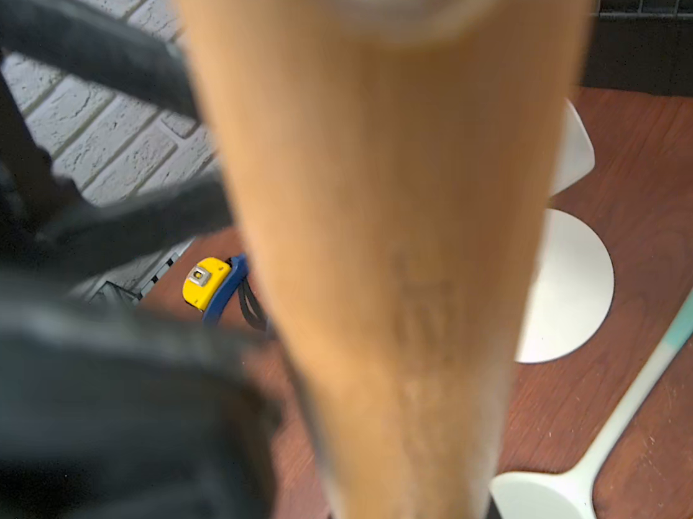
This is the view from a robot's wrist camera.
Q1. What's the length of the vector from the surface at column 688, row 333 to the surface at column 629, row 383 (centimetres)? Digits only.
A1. 5.4

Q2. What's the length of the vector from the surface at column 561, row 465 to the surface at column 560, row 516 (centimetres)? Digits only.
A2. 3.0

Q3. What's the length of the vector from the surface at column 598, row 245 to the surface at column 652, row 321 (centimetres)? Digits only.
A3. 7.1

